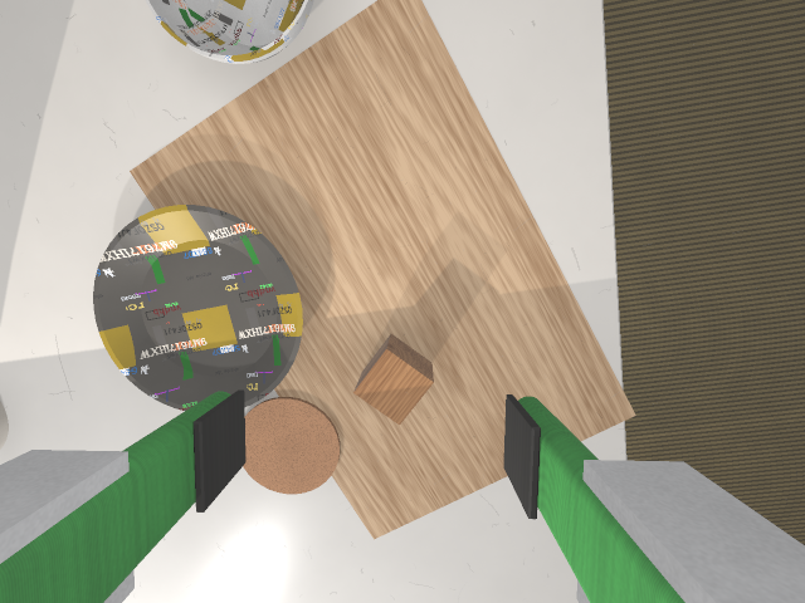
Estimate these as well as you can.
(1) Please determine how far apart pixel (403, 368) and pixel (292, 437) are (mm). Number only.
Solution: 138
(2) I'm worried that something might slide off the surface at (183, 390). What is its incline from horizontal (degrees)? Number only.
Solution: 36
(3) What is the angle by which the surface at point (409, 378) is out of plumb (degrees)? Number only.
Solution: 90
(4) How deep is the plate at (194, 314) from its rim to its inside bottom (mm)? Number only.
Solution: 17
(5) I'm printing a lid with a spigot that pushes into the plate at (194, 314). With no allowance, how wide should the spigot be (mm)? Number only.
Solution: 165
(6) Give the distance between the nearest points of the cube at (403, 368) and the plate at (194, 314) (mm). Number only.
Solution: 55
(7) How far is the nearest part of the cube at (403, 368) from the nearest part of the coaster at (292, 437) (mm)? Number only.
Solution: 52
